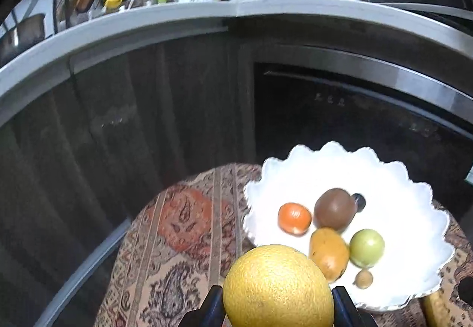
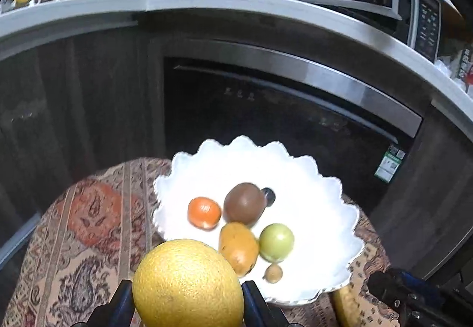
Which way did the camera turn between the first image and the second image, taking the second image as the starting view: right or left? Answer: Left.
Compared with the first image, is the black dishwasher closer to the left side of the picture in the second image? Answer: Yes.
